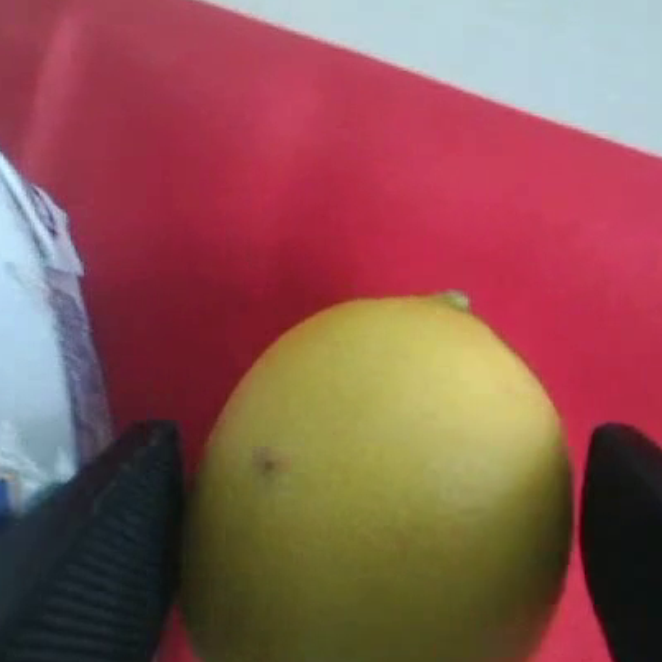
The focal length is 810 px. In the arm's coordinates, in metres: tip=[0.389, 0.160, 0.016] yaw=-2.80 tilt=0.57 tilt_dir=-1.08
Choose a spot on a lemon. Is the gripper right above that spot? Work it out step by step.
Lemon: at (376, 488)
Going straight down, the gripper lands at: (391, 482)
Error right in the image ≈ 0.000 m
Error up in the image ≈ 0.001 m
Image right, in the arm's axes = (cos(yaw), sin(yaw)) = (cos(-2.80), sin(-2.80)) = (-0.942, -0.335)
Image up, in the arm's axes = (-sin(yaw), cos(yaw)) = (0.335, -0.942)
Move = error right × image right + error up × image up = 0.000 × (-0.942, -0.335) + 0.001 × (0.335, -0.942) = (0.000, -0.001) m
Goal = tip + move = (0.389, 0.160) + (0.000, -0.001) = (0.389, 0.159) m
Distance to move = √(0.000² + (-0.001)²) = 0.001 m
Lined up (within 0.02 m)? 0.001 < 0.02, so yes
